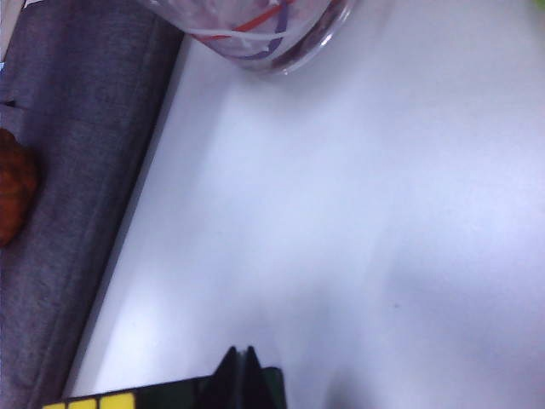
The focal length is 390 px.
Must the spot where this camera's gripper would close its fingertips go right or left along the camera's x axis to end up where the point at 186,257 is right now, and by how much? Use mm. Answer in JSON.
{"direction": "left", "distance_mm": 36}

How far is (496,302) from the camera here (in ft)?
0.352

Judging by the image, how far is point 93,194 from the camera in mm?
223

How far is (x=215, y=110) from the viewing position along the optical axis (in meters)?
0.205

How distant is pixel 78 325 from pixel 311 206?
0.533ft

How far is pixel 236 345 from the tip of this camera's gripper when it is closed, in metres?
0.069

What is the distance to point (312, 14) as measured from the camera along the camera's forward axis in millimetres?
151

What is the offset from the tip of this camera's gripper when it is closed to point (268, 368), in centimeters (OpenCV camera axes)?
(0.6, 2.5, 5.1)

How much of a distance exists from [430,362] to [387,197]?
0.174 feet

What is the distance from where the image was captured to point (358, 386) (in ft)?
0.413

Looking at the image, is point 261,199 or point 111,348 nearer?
point 261,199

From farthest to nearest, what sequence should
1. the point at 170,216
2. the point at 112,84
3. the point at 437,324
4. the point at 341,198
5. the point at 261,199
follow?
the point at 112,84 > the point at 170,216 > the point at 261,199 > the point at 341,198 > the point at 437,324

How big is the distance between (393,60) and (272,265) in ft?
0.301

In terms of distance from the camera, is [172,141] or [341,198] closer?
[341,198]

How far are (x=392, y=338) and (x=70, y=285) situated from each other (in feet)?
0.599

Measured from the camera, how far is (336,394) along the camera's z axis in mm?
130

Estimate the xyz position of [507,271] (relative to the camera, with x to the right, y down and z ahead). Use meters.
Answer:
(0.063, 0.019, 0.107)

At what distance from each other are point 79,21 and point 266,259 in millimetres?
247

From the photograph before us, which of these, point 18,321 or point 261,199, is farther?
point 18,321

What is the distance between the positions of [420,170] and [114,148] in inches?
6.70

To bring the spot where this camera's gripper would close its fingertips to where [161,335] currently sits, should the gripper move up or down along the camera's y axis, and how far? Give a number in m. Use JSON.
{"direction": "down", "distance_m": 0.028}

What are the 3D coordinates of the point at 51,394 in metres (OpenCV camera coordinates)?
(-0.130, 0.111, 0.224)

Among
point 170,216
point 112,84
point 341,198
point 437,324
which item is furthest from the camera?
point 112,84

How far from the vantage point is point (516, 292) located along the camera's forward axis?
0.344 ft

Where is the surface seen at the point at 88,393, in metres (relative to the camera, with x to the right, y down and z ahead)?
(-0.107, 0.108, 0.220)

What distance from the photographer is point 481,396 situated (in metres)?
0.104

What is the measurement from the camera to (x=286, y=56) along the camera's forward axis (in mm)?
163
